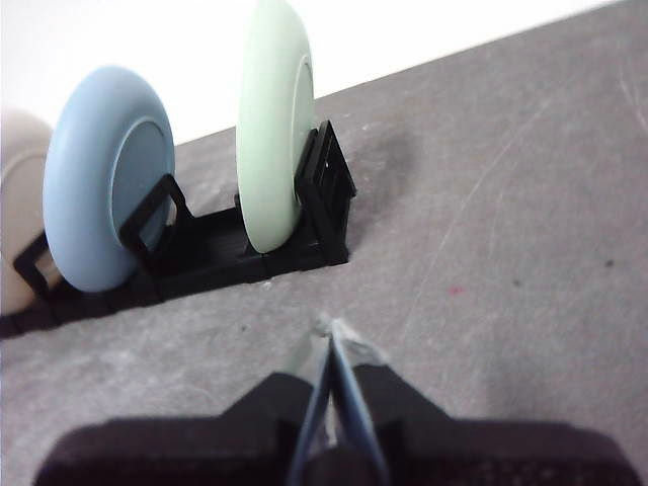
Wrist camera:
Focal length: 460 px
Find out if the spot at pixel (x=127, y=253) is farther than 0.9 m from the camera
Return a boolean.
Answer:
False
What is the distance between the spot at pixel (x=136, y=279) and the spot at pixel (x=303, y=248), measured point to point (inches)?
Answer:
6.4 in
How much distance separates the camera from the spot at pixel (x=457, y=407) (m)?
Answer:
0.235 m
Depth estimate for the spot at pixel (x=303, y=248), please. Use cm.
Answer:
36.9 cm
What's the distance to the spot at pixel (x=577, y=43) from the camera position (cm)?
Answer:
55.7 cm
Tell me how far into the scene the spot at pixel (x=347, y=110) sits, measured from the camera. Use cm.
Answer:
65.7 cm
